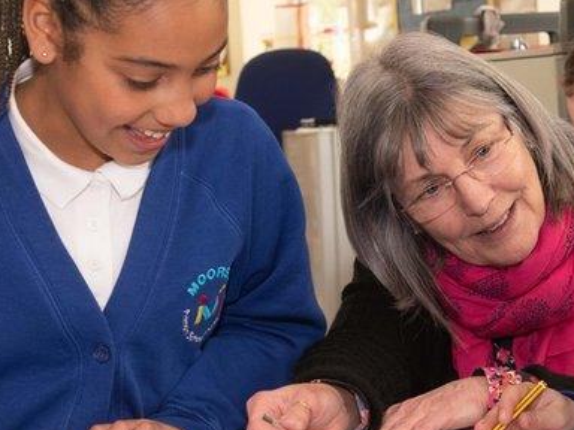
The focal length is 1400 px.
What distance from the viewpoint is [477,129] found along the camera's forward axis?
5.88ft

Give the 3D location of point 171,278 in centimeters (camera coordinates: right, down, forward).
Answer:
(-13, 7, 162)

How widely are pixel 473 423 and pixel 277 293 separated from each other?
1.13ft

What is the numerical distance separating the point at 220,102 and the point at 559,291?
1.64 feet

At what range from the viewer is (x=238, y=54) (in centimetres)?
801

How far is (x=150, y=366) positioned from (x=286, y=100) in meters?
3.29

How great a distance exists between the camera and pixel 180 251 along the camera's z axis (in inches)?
64.5

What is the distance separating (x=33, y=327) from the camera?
1.58 metres

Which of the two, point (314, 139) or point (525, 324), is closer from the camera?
point (525, 324)

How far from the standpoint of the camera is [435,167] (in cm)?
178

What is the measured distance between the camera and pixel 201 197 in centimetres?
167

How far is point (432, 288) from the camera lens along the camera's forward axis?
6.21 feet

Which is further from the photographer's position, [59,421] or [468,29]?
[468,29]

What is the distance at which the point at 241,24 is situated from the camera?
311 inches

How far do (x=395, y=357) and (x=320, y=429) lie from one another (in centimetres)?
25

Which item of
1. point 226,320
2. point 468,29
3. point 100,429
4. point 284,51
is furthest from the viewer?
point 284,51

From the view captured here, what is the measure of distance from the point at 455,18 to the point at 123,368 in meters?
2.22

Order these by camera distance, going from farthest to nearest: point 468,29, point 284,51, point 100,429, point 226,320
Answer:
1. point 284,51
2. point 468,29
3. point 226,320
4. point 100,429

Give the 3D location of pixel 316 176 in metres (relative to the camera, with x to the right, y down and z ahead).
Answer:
(0.08, -0.11, 3.95)

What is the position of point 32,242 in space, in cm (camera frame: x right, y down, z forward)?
(-28, 3, 157)

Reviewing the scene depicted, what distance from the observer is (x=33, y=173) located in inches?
63.8

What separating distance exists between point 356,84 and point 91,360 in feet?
1.80

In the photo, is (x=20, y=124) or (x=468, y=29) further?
(x=468, y=29)
